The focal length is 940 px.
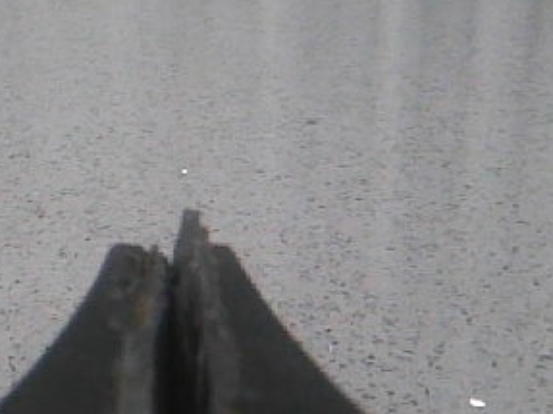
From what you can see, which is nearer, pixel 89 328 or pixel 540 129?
pixel 89 328

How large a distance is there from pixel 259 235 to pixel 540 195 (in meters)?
0.122

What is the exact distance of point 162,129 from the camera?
46.2 cm

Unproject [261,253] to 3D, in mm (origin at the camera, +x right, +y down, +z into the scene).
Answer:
(-6, 17, 350)

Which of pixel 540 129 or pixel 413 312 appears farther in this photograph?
pixel 540 129

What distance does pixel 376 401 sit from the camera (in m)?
0.276

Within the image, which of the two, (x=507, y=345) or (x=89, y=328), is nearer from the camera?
(x=89, y=328)

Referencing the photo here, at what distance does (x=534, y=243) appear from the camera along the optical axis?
365 mm

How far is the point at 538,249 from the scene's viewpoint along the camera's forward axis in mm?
362

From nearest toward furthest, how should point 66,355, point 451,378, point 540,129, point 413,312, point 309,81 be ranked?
point 66,355, point 451,378, point 413,312, point 540,129, point 309,81

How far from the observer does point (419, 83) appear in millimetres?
535

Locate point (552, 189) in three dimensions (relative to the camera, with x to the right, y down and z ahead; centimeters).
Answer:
(11.3, -0.8, 41.0)

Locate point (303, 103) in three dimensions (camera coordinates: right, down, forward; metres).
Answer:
(0.014, -0.055, 0.500)

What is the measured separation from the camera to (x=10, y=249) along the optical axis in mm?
346

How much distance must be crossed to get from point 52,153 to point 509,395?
0.777 feet

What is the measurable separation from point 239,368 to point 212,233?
10.79 inches

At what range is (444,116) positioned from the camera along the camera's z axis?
48.7 centimetres

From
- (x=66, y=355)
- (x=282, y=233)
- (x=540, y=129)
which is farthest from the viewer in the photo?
(x=540, y=129)

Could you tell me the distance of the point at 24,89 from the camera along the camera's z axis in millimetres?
514

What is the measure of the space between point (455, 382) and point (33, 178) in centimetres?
20.6

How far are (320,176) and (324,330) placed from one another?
121mm

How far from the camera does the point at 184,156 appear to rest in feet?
1.409

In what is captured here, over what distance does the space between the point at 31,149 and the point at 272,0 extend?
1.084ft
